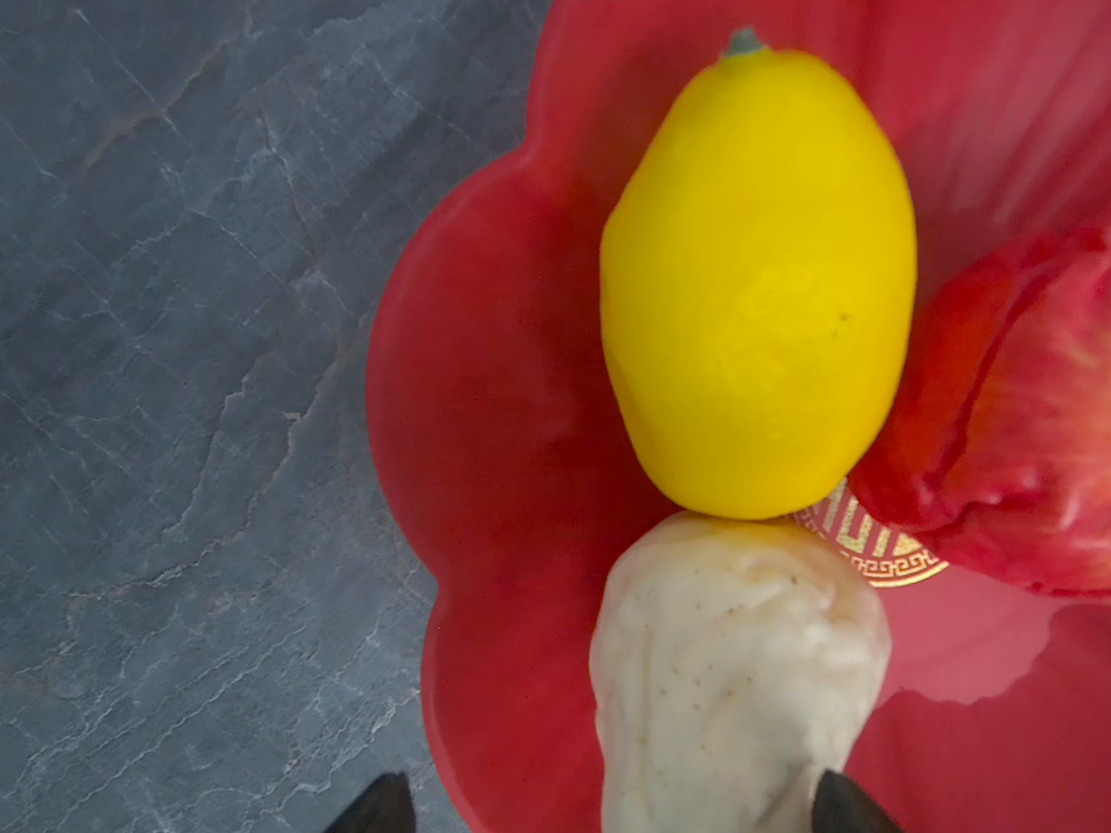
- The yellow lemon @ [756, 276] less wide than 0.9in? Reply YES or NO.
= NO.
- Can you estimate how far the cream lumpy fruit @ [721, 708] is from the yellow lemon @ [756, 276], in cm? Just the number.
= 6.9
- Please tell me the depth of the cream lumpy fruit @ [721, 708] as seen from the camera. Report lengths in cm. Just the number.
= 9.8
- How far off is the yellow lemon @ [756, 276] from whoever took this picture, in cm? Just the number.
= 9.0
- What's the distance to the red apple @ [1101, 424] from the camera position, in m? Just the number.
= 0.088
